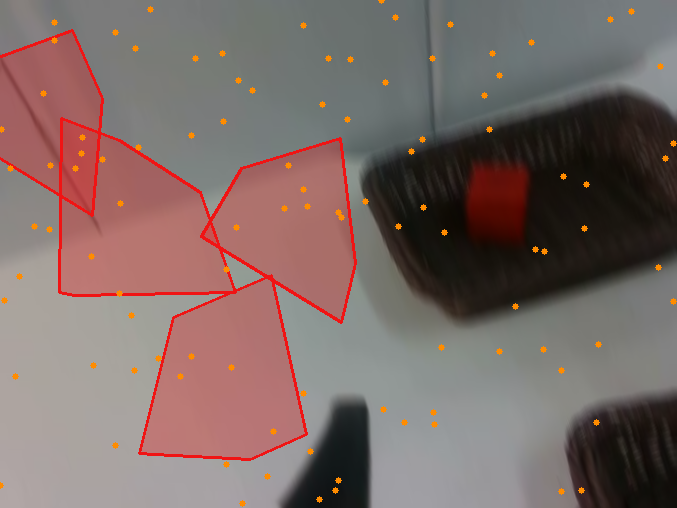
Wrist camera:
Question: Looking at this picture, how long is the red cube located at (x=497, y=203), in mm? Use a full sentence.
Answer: From one end to the other, the red cube located at (x=497, y=203) is roughly 68 mm.

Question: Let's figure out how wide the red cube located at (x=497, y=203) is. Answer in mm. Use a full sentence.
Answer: In reality, the red cube located at (x=497, y=203) is 48 mm wide.

